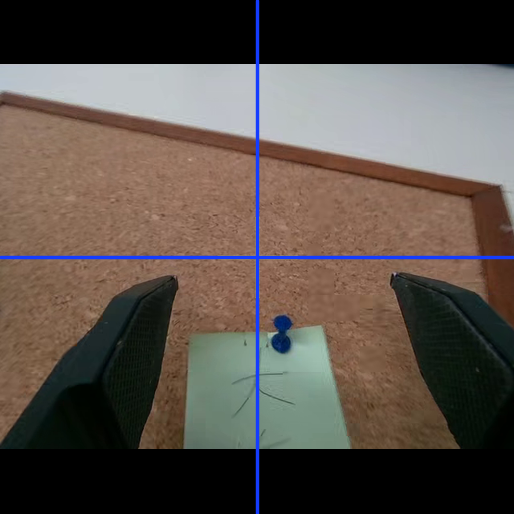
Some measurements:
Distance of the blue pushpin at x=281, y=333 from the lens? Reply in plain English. The depth of the blue pushpin at x=281, y=333 is 112 millimetres.
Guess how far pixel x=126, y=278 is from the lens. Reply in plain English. The picture puts pixel x=126, y=278 at a depth of 134 millimetres.
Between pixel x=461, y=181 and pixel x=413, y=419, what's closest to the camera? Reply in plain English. Comparing how far pixel x=461, y=181 and pixel x=413, y=419 are from the camera, the nearer is pixel x=413, y=419.
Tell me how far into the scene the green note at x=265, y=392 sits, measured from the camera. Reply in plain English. From the viewpoint of this photo, the green note at x=265, y=392 is 103 millimetres away.
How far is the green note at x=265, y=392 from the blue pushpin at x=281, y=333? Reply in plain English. The actual distance between the green note at x=265, y=392 and the blue pushpin at x=281, y=333 is close to 21 millimetres.
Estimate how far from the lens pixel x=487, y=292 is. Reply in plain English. The distance from the camera to pixel x=487, y=292 is 132 millimetres.
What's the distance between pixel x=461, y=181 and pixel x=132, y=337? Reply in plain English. Measured point to point, pixel x=461, y=181 and pixel x=132, y=337 are 197 millimetres apart.
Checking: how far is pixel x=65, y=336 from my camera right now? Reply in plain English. Looking through the camera, pixel x=65, y=336 is about 115 millimetres away.
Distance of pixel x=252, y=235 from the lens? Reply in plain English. The range from the camera to pixel x=252, y=235 is 153 millimetres.
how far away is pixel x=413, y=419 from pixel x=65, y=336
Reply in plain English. Between pixel x=65, y=336 and pixel x=413, y=419, the distance is 124 millimetres.
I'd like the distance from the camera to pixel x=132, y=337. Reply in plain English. In camera coordinates, pixel x=132, y=337 has a depth of 66 millimetres.
